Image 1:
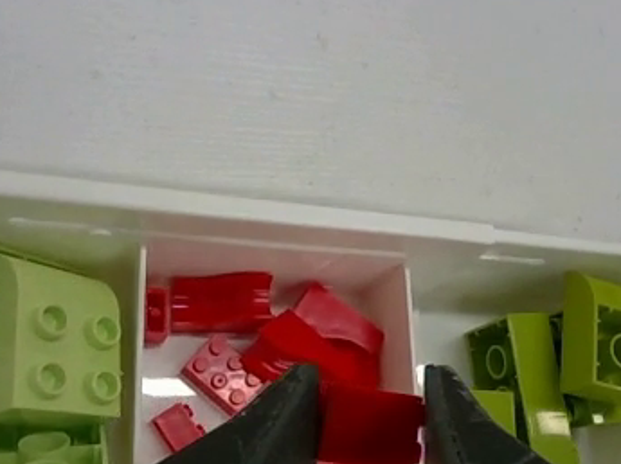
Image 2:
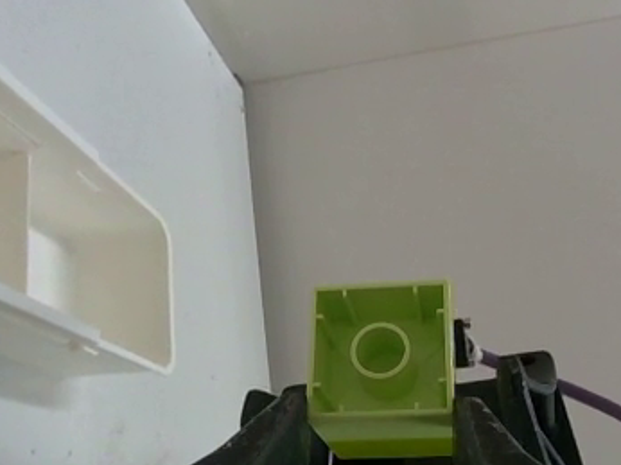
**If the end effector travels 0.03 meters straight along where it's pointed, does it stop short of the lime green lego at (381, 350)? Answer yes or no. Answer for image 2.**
No.

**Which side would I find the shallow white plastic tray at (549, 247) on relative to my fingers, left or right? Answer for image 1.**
Right.

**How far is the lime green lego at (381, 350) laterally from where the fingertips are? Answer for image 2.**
0.003 meters left.

